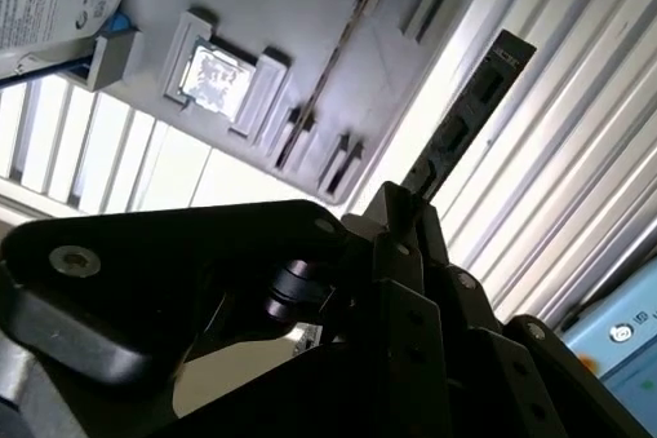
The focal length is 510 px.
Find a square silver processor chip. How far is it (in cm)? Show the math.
Location: (217, 76)
Edge pixels: (187, 68), (245, 92)
Apparent size = √((245 - 187)² + (92 - 68)²) = 63 px
Real size ≈ 3.6 cm
Distance from the camera = focal length × real size / apparent size = 510 × 3.6 / 63 = 29.1 cm
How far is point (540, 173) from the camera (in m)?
0.349
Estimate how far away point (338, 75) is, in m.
0.314
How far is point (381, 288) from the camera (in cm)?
9.4
